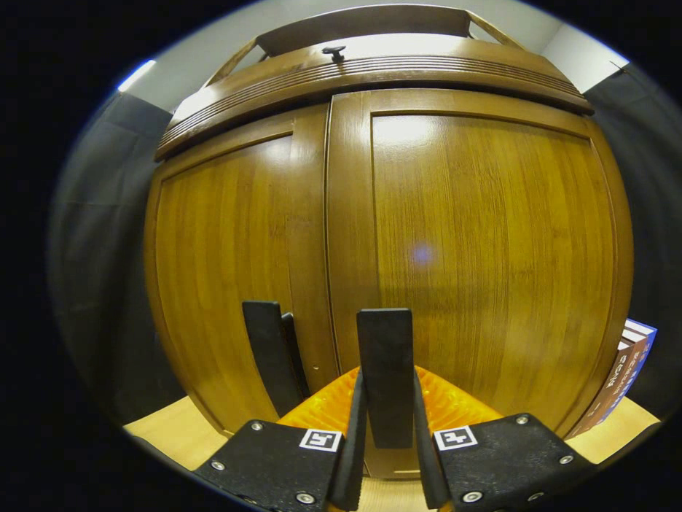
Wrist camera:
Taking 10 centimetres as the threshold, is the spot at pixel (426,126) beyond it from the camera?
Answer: yes
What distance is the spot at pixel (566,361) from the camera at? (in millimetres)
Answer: 112
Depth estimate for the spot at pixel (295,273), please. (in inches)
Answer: 7.1
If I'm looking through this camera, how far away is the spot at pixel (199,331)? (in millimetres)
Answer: 214
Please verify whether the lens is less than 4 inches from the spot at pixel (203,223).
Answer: no
